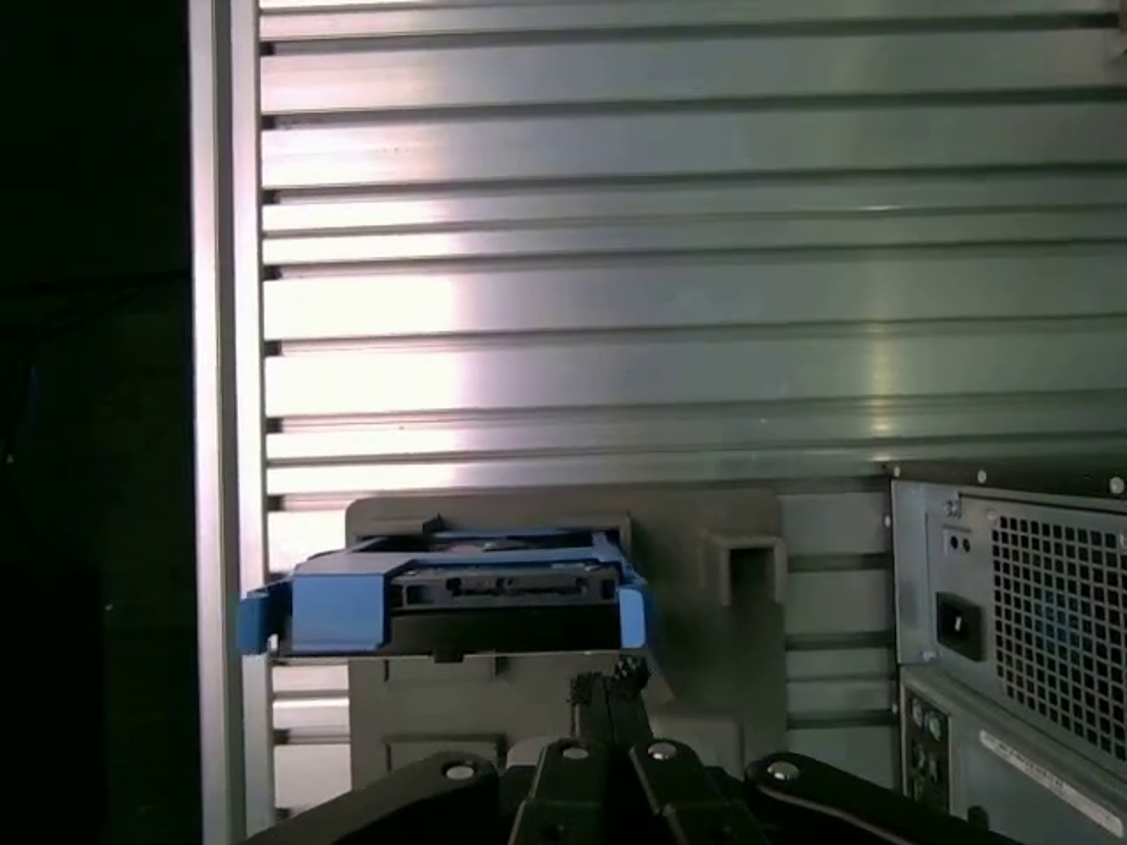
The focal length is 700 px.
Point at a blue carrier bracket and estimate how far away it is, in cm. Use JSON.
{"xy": [435, 594], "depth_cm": 20.1}
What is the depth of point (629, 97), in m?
0.359
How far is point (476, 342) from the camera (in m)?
0.358
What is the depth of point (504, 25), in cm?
36.1
